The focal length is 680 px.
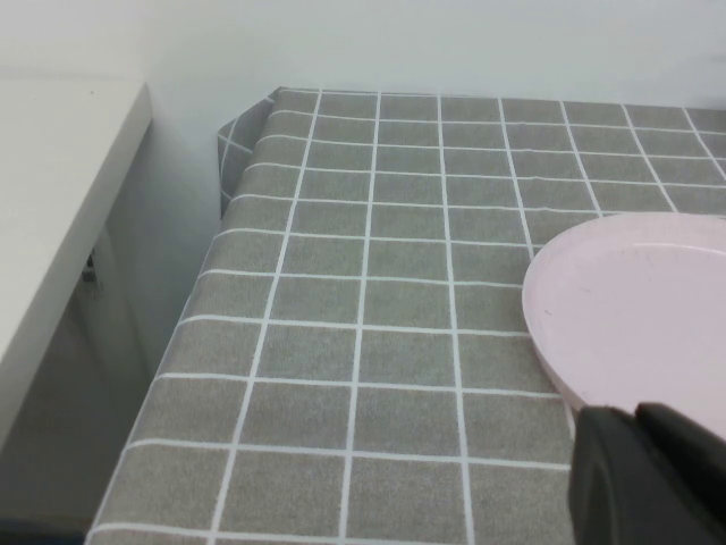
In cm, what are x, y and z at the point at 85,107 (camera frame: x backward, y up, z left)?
(-54.2, 13.7, 21.4)

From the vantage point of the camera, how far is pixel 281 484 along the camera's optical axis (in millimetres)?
276

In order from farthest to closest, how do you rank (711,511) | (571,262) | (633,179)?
(633,179), (571,262), (711,511)

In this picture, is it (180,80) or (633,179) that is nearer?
(633,179)

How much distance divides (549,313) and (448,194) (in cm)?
12.2

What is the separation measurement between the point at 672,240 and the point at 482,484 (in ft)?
0.70

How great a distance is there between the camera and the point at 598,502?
0.10 metres

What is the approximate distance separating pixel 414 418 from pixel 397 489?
3.8cm

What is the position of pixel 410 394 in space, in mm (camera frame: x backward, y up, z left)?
(-314, -52, -24)

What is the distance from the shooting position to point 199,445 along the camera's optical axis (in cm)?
28.9

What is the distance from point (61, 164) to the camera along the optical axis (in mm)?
476

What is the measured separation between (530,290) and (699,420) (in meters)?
0.10

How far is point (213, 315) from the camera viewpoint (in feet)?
1.16

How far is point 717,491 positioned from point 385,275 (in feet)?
0.98

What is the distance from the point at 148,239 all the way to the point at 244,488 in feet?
1.48

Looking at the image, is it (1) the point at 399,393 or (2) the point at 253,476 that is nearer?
(2) the point at 253,476

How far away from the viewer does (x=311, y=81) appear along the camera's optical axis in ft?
1.83

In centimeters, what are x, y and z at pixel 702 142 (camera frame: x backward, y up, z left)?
(-50.4, 10.1, -25.1)

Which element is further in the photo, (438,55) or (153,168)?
(153,168)

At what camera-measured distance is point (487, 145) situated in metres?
0.50

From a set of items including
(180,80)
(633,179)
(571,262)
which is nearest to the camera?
(571,262)

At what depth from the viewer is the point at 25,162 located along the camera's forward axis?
1.557 feet

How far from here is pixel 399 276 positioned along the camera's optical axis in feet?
1.25
